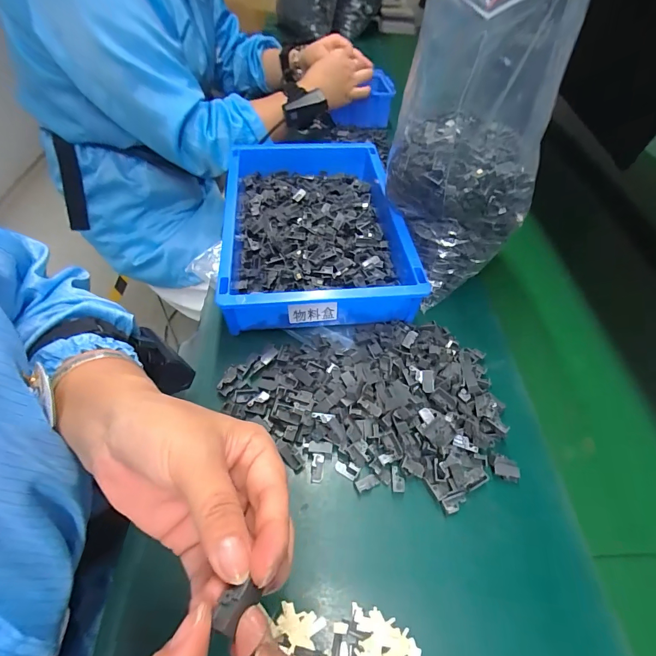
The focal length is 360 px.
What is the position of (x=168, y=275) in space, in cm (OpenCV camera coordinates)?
(-33.7, -11.0, 76.5)

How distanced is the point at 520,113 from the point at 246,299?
0.975 ft

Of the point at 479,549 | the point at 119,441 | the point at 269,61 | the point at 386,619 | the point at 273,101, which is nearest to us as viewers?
the point at 119,441

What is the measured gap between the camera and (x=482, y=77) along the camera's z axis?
0.925 ft

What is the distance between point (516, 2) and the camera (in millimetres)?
234

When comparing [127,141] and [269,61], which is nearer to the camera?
[127,141]

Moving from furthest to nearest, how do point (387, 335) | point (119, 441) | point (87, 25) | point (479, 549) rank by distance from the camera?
point (87, 25) → point (387, 335) → point (479, 549) → point (119, 441)

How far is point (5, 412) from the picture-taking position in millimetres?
186

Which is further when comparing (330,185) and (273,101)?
(273,101)

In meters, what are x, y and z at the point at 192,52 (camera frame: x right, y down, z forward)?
(-0.231, -0.473, 0.621)

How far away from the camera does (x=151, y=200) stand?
2.369 feet

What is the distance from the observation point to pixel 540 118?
335 mm

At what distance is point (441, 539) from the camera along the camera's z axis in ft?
0.95

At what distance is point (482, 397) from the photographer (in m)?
0.34

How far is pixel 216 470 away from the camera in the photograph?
0.527 feet

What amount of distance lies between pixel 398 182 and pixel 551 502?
34.0 centimetres

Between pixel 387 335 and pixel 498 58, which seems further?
pixel 387 335

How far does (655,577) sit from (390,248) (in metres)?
0.38

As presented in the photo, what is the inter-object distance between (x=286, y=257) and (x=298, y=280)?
38 millimetres

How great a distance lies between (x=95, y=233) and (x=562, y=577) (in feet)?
2.91

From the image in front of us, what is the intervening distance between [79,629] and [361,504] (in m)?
0.21

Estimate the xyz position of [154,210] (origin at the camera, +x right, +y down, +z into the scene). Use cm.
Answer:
(-35.0, -23.5, 72.9)

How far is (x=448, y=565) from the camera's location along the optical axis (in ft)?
0.91
